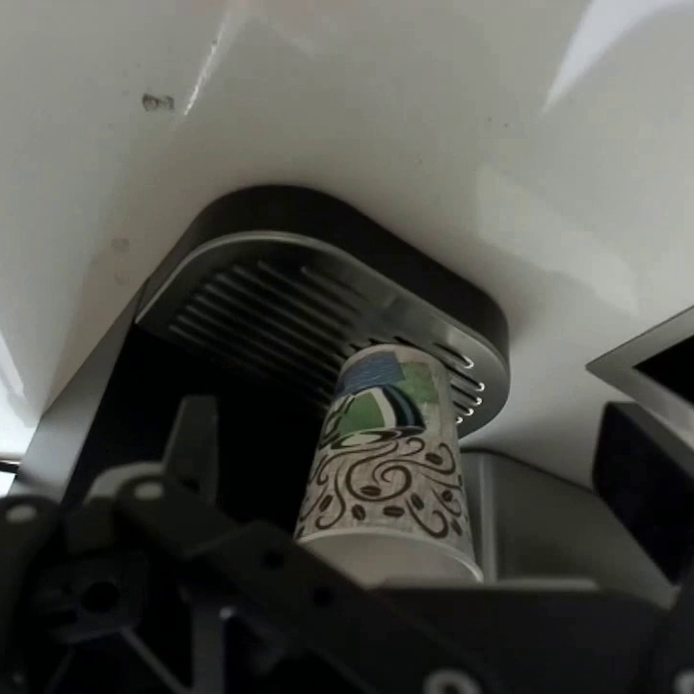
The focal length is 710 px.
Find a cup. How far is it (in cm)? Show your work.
Pixel: (388, 481)
Edge pixels: (307, 483), (459, 458)
Span in pixels = sqrt((459 - 307)^2 + (483 - 458)^2) = 154 px
Physical span: about 7.1 cm
Distance from the camera = focal length * physical span / span in pixels = 710 * 7.1 / 154 = 32.7 cm
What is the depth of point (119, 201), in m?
0.376
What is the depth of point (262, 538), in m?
0.096
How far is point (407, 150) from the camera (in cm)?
32.2
